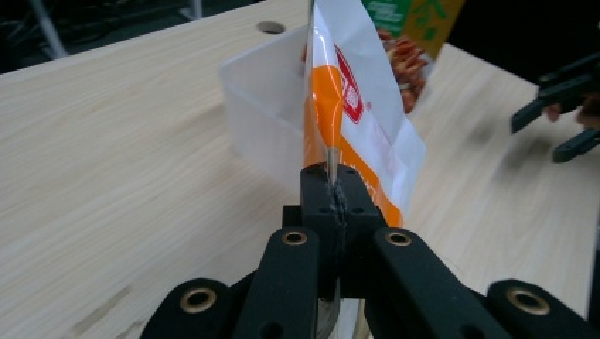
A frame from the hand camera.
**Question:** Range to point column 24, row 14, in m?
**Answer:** ~1.487 meters

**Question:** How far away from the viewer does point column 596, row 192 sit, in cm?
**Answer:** ~37.3 centimeters

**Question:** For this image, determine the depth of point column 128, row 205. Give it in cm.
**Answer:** ~26.6 centimeters

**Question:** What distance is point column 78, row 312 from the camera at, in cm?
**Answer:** ~20.9 centimeters

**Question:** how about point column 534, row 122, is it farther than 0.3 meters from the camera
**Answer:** yep

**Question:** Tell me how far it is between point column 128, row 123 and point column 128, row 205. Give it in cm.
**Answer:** ~10.7 centimeters

